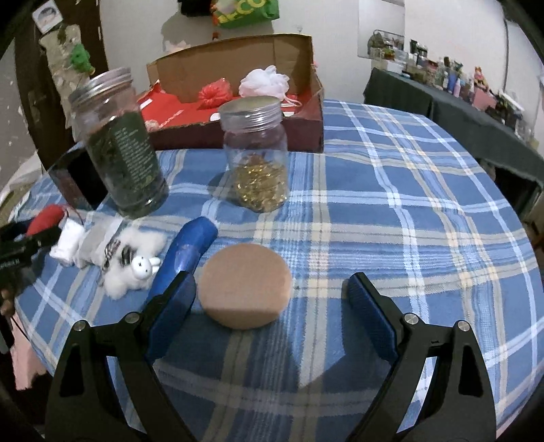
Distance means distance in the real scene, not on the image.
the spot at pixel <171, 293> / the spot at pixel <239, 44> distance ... 45 cm.
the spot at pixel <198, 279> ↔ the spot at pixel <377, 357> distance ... 11 cm.
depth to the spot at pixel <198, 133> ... 21 cm.
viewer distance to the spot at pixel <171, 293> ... 8 cm.
